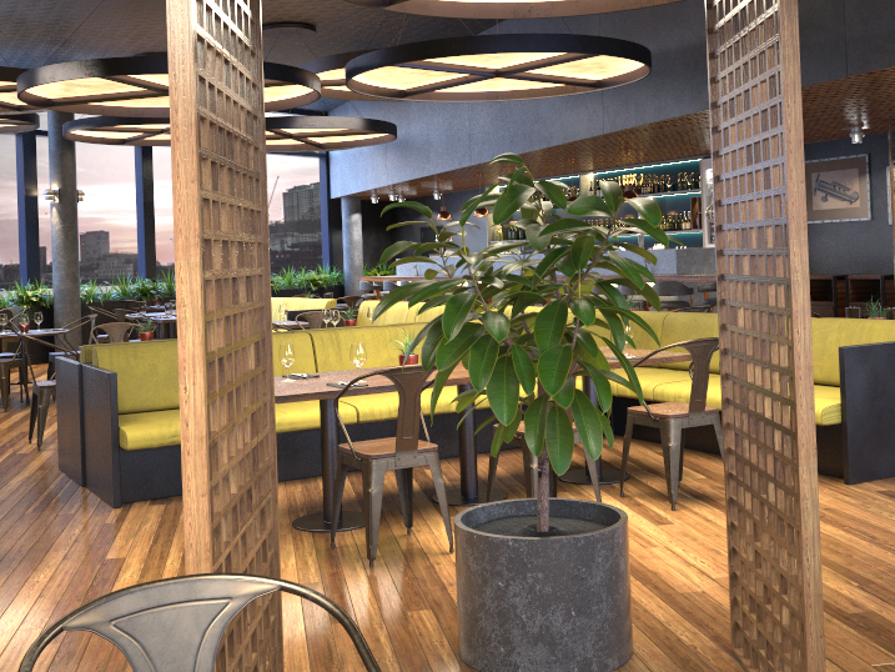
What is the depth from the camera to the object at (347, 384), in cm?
576.4
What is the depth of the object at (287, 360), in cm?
609.0
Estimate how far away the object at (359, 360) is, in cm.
592.9
